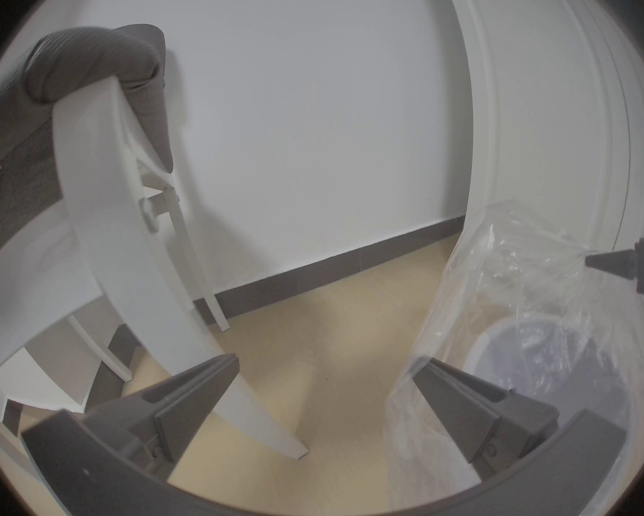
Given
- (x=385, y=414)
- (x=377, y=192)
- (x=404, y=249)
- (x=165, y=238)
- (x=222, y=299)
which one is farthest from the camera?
(x=404, y=249)

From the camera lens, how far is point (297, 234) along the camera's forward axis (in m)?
0.51

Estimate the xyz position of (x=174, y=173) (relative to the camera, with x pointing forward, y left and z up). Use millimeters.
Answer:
(326, 318, 184)

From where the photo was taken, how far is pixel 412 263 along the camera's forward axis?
26.10 inches

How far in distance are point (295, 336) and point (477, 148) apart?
0.67 metres

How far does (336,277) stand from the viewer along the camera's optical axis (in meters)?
0.62

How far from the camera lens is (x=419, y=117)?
19.74 inches

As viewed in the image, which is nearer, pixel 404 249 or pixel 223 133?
pixel 223 133

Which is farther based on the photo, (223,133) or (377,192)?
(377,192)

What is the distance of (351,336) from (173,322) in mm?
417

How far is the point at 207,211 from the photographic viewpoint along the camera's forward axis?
391mm

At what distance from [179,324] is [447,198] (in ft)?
3.03

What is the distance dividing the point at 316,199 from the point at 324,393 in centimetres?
45.0

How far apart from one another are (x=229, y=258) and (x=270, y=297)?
0.544 ft

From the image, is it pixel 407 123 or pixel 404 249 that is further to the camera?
pixel 404 249

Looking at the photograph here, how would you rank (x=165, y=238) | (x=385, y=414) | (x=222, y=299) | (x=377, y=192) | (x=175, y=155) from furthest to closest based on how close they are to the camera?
(x=377, y=192) > (x=222, y=299) > (x=165, y=238) > (x=175, y=155) > (x=385, y=414)

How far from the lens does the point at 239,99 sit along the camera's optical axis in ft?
1.03

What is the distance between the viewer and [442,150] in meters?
0.60

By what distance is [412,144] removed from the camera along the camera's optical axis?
536 mm

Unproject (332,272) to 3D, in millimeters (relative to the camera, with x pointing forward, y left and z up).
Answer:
(602, -33, -47)

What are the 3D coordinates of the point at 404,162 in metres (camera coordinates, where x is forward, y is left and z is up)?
(0.550, -0.267, 0.314)

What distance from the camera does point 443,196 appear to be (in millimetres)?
692

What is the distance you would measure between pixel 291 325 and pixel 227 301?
0.640 feet
